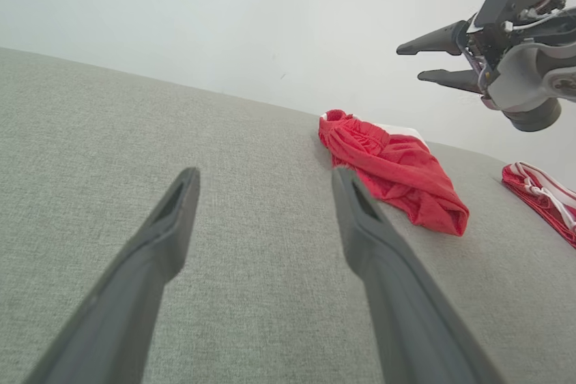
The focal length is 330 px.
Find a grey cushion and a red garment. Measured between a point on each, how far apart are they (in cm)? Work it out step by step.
Grey cushion: at (7, 153), depth ≈ 24.2 cm
Red garment: at (399, 170), depth ≈ 30.7 cm
Offset across the image ≈ 31.8 cm
Depth offset = 30.7 - 24.2 = 6.5 cm
Distance = sqrt(offset across the image^2 + depth offset^2) = sqrt(31.8^2 + 6.5^2) = 32.5 cm
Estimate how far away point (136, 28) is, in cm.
62.7
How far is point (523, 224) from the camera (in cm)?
39.5
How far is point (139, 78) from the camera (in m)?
0.448
